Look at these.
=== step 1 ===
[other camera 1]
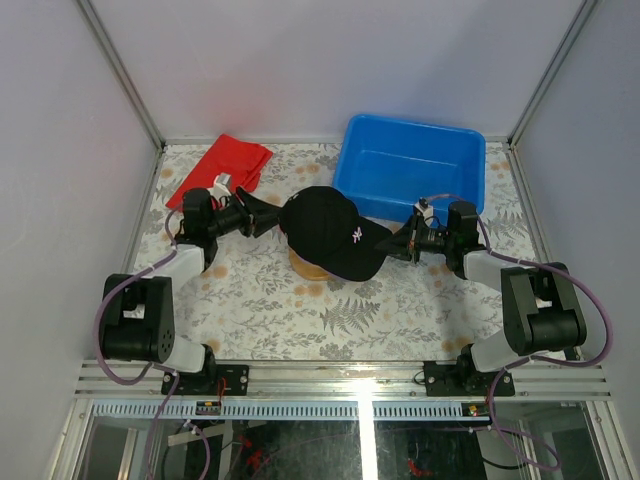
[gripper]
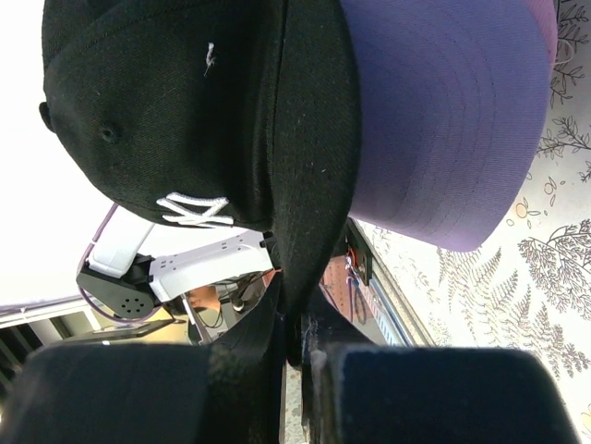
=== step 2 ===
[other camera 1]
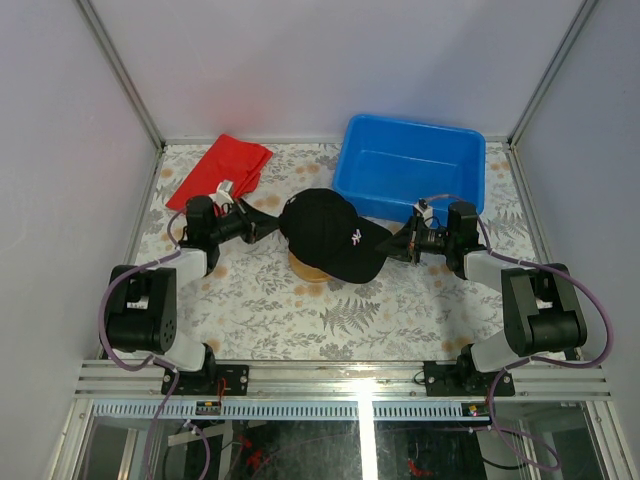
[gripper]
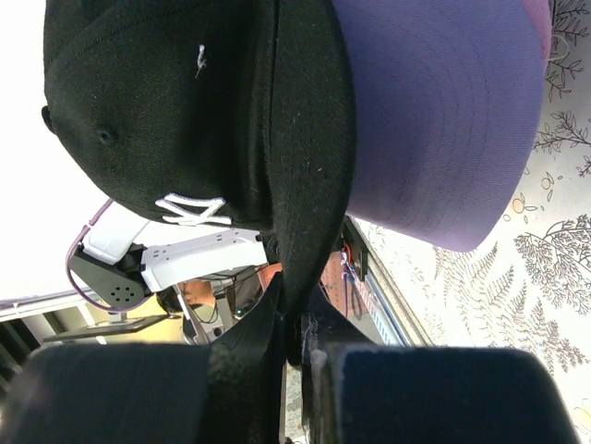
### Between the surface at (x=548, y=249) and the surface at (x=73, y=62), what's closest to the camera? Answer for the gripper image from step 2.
The surface at (x=73, y=62).

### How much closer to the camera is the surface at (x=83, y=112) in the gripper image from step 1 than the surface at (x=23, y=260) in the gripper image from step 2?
75.7 cm.

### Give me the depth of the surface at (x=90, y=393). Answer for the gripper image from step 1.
3.2 cm.

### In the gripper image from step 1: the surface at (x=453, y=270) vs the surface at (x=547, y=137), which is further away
The surface at (x=453, y=270).

